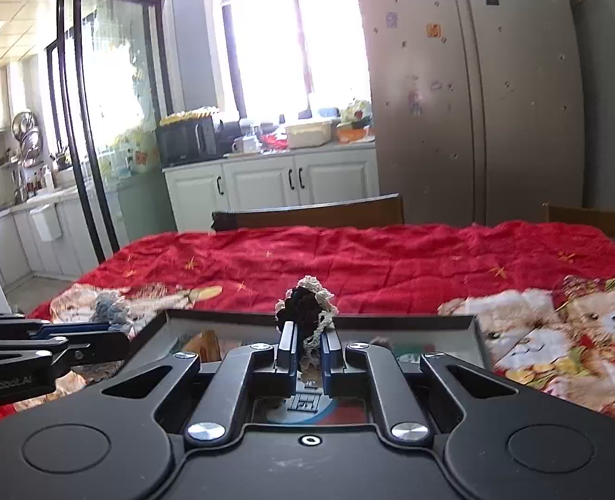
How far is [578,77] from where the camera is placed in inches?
36.91

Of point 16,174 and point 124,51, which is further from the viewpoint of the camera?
point 16,174

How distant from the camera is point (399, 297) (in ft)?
1.272

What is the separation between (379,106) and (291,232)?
2.908 ft

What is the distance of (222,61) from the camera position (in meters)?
2.111

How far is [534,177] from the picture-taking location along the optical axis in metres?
1.155

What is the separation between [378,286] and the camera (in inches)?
16.58

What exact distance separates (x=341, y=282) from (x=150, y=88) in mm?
2315

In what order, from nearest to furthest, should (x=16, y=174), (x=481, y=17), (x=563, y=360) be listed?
(x=563, y=360) < (x=481, y=17) < (x=16, y=174)

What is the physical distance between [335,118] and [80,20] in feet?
5.440

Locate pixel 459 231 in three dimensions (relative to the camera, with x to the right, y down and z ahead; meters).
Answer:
(0.251, -0.030, 0.534)

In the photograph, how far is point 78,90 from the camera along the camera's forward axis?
1.445 metres

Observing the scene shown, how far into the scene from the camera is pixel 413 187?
1.337 m

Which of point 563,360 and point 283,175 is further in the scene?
point 283,175

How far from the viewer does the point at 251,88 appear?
7.223 ft

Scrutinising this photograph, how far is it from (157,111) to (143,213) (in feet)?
2.420

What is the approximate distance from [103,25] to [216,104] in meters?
1.013

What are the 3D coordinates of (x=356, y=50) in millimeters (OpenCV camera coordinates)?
(302, -1233, 1881)

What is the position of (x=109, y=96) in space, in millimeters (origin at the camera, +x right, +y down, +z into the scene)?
(-1238, -955, 1754)

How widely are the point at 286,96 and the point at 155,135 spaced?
93.8 centimetres

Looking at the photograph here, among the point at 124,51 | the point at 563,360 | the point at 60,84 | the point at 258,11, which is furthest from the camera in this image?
the point at 258,11

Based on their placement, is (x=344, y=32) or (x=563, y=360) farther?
(x=344, y=32)

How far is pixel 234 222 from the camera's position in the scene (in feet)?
2.696
